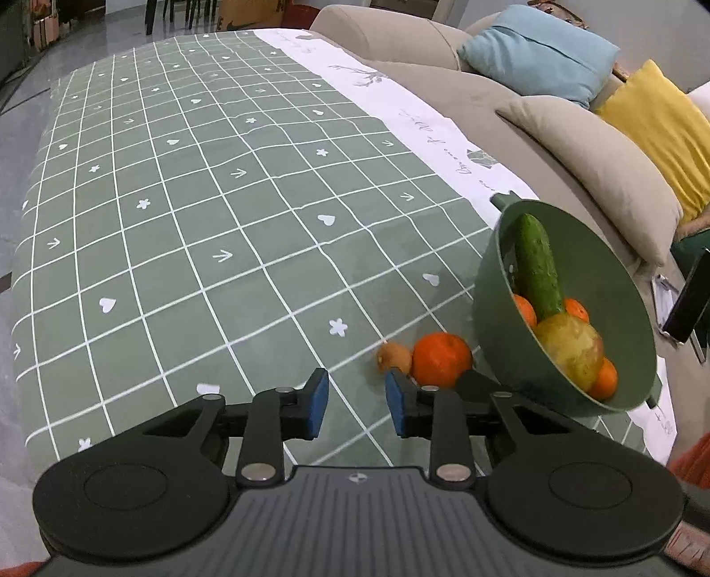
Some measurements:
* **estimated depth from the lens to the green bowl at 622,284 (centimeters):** 25.2
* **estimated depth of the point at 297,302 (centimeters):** 23.8
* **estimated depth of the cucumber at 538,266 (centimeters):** 24.7
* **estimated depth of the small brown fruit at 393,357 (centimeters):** 21.1
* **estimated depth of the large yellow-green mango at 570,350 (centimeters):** 17.6
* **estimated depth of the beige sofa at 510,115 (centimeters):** 55.1
